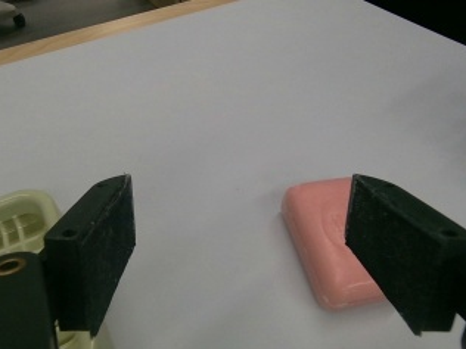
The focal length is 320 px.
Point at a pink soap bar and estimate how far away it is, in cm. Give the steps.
Position in the image: (316, 201)
Opposite edges: (312, 182), (348, 306)
Size in the image = √((348 − 312)² + (306 − 182)²) = 129 px
Actual size ≈ 7.7 cm
Depth = focal length × actual size ÷ size in the image = 320 × 7.7 ÷ 129 = 19.1 cm
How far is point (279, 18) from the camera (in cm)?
41.8
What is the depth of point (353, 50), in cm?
37.0
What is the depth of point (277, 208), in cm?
23.0
